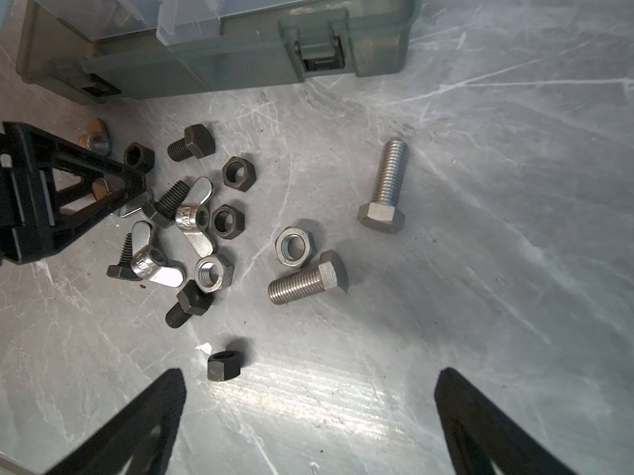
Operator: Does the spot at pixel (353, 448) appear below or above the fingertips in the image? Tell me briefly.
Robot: The spot at pixel (353, 448) appears below the fingertips in the image.
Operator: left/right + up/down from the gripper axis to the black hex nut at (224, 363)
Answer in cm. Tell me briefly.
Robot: Move the gripper 5.2 centimetres left and 5.9 centimetres down.
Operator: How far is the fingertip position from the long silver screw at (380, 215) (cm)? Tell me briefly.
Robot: I estimate 8.9 centimetres.
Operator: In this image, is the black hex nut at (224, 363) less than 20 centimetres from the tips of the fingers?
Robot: yes
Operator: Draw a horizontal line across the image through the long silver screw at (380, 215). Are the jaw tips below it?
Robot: Yes.
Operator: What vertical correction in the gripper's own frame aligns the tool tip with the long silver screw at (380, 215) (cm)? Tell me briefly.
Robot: The gripper should go 2.8 centimetres up.
